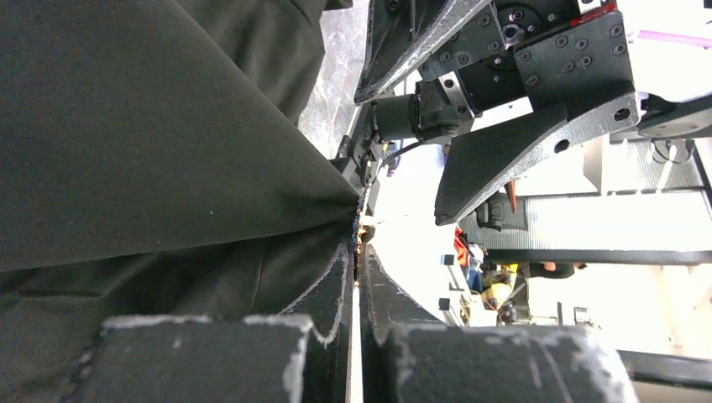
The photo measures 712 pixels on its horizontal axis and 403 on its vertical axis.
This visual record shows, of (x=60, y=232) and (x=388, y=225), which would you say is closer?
(x=60, y=232)

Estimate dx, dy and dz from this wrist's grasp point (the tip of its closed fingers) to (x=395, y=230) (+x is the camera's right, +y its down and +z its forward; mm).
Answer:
(59, 28, 460)

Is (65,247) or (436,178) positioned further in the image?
(436,178)

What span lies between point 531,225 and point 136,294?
4.652 meters

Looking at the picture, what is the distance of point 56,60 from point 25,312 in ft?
0.382

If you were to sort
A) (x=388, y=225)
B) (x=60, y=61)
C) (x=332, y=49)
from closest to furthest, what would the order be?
(x=60, y=61) < (x=332, y=49) < (x=388, y=225)

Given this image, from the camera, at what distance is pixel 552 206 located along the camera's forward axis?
4317mm

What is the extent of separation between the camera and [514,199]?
360.1cm

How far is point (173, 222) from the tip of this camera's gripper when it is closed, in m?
0.092

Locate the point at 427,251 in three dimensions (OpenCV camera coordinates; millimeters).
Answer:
(139, 103, 766)

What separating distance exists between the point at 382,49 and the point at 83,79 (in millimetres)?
125

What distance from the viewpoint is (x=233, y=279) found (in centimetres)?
23.9

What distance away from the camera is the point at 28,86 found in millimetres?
135

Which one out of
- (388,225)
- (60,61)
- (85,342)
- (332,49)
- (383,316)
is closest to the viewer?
(383,316)

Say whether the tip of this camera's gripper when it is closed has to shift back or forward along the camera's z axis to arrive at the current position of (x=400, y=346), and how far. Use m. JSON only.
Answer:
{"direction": "back", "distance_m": 0.116}

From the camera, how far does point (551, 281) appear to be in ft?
15.461

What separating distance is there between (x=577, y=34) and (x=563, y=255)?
4.521 meters

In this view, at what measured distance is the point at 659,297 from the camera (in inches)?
166.02

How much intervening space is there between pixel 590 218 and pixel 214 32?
4.725 metres

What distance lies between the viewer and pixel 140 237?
167 millimetres

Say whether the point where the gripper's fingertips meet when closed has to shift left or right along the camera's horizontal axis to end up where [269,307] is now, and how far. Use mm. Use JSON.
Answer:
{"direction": "left", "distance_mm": 60}

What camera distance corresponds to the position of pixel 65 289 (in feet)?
0.592

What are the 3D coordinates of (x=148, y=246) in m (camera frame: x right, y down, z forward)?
(-0.101, 0.021, 0.171)

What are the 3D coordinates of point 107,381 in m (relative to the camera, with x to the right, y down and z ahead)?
(-0.021, 0.015, 0.030)

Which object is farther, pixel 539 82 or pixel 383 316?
pixel 539 82

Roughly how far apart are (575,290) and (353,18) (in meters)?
5.127

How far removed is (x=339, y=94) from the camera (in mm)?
456
